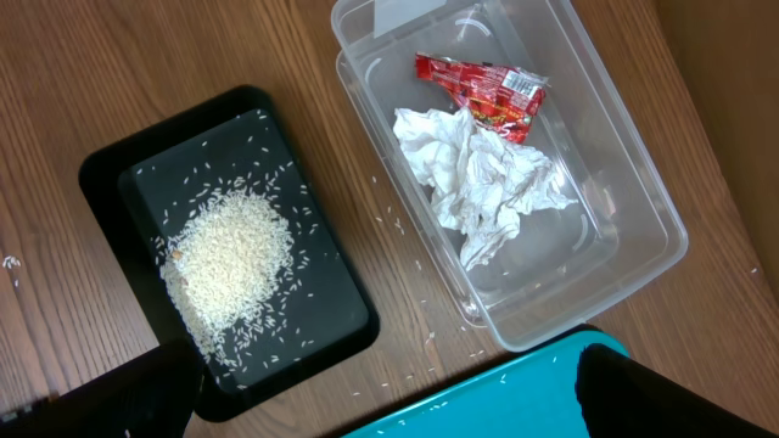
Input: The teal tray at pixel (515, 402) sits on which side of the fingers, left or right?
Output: right
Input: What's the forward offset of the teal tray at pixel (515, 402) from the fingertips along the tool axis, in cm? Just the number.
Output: 21.8
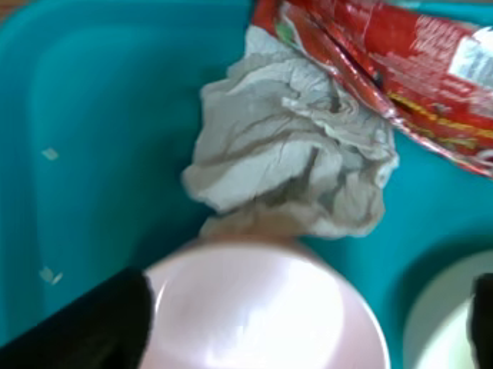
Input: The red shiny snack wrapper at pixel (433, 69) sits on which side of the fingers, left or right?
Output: right
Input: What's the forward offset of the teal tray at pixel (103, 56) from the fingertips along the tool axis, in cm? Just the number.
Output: 12.3
